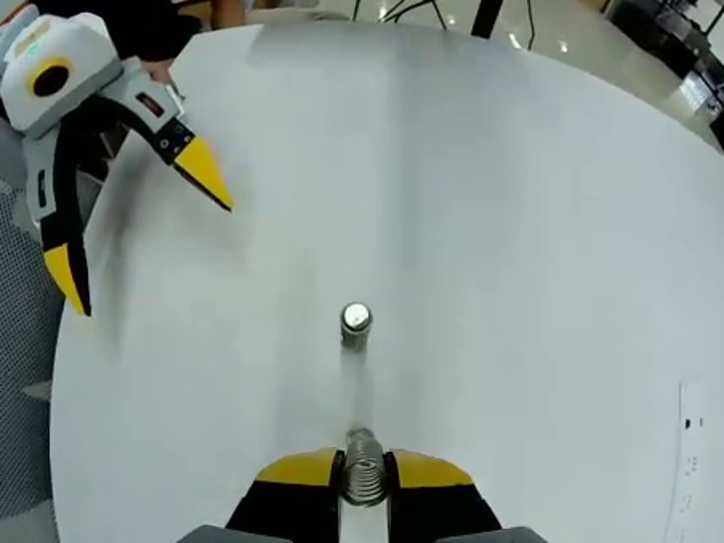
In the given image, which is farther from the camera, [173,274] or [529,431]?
[173,274]

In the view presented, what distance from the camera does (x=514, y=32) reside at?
68.10 inches

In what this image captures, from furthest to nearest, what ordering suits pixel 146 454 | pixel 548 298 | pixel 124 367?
pixel 548 298, pixel 124 367, pixel 146 454

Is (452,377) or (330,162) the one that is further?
(330,162)

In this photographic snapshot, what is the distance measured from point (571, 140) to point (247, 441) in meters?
0.41

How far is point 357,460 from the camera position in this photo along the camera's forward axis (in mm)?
110

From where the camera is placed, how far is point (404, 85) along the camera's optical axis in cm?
30.9

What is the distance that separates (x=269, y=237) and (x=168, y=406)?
138mm

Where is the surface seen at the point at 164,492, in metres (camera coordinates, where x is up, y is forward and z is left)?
(-0.145, 0.163, 0.134)

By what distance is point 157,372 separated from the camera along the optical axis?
19.5 cm

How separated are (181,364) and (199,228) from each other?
10.3 cm

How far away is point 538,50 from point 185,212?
2.48 meters

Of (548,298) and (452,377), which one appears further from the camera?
(548,298)

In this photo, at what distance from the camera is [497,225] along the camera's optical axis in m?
0.25

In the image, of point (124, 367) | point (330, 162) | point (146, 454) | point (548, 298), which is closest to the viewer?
point (146, 454)

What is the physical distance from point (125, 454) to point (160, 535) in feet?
0.21

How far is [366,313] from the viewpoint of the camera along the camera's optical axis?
0.16m

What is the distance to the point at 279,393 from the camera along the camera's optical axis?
0.644ft

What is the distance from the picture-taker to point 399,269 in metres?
0.23

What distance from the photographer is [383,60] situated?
1.072 feet

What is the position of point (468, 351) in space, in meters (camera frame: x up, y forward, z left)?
(-0.052, 0.212, -0.071)

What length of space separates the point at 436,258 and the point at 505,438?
0.437ft

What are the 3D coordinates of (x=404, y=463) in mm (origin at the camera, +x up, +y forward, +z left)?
(-60, 94, -14)
